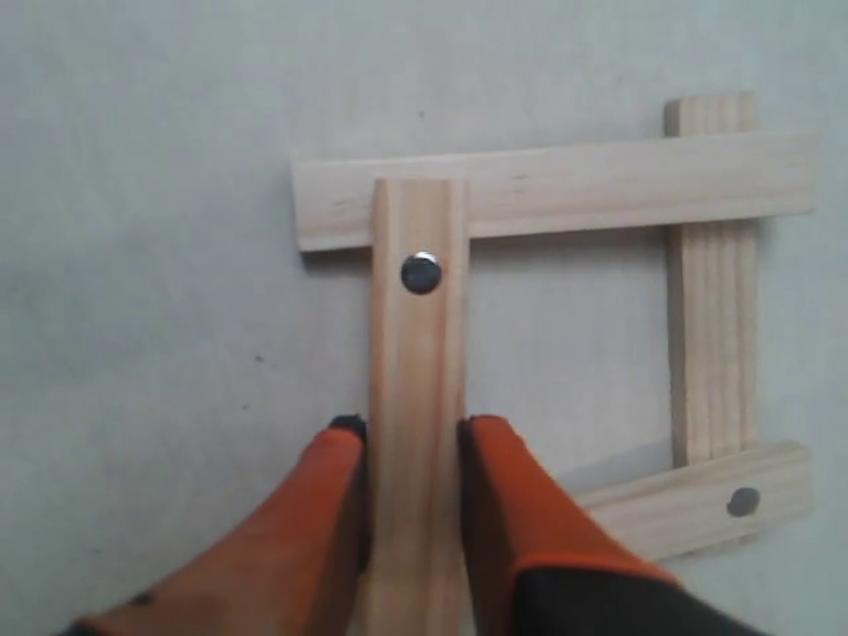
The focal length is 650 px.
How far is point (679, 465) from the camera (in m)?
0.16
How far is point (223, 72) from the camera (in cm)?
12.6
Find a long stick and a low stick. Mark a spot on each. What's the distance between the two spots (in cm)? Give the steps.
Long stick: at (570, 186), depth ≈ 12.9 cm
Low stick: at (702, 501), depth ≈ 15.3 cm
Difference in the image plane ≈ 7.8 cm
Depth difference = 15.3 - 12.9 = 2.4 cm
Straight-line distance = √(difference in the image plane² + depth difference²) = √(7.8² + 2.4²) = 8.2 cm
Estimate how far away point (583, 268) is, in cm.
14.8
